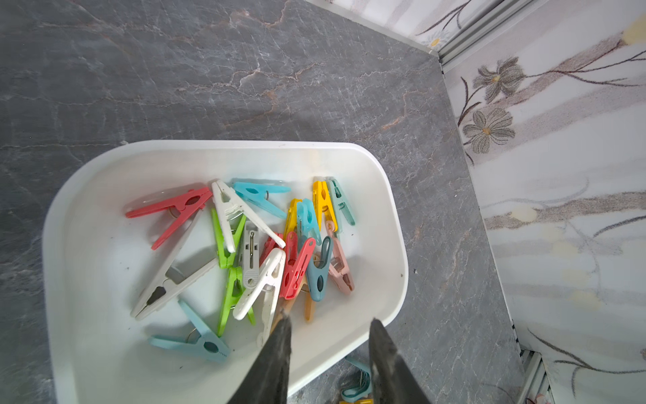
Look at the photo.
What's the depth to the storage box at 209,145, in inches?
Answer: 5.7
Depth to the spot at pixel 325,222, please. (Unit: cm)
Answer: 25.4
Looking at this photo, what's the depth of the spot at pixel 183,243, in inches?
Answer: 6.7
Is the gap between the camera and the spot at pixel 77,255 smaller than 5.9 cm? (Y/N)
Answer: N
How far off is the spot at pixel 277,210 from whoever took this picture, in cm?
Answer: 21.9
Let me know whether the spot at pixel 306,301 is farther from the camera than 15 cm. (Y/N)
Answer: Y
